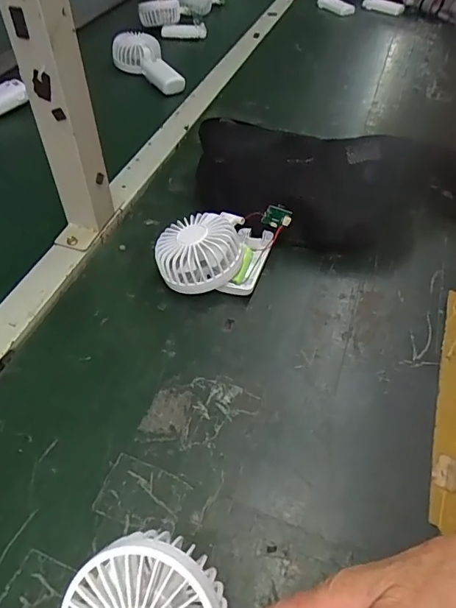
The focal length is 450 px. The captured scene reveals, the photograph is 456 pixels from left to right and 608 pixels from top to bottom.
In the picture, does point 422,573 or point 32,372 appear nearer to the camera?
point 422,573

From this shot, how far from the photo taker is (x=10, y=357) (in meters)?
0.410

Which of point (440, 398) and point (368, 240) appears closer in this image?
point (440, 398)

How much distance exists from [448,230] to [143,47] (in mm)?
627

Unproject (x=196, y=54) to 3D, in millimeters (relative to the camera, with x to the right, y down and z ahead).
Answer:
(-64, -513, 925)

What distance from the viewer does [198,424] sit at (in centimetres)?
37.0

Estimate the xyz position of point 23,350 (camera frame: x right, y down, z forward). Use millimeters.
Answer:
(-190, 43, 416)

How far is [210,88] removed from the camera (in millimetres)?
739

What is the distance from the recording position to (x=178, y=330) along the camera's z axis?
43.5cm

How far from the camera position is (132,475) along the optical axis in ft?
1.125

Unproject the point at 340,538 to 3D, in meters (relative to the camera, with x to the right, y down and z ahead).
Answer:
(0.079, 0.163, 0.313)

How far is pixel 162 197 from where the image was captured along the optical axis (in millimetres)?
574

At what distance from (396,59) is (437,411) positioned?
2.403ft

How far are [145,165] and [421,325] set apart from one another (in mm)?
406

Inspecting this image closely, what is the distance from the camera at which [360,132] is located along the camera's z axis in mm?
702

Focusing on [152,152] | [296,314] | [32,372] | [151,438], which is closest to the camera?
[151,438]

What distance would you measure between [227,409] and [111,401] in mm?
100

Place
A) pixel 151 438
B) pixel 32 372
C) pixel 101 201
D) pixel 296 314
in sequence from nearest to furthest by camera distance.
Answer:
pixel 151 438 < pixel 32 372 < pixel 296 314 < pixel 101 201

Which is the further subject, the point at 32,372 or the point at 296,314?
the point at 296,314

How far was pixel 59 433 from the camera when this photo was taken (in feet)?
1.200

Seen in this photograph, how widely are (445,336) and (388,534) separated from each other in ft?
0.637

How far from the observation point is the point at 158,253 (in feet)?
1.485

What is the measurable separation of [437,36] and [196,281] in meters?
0.883
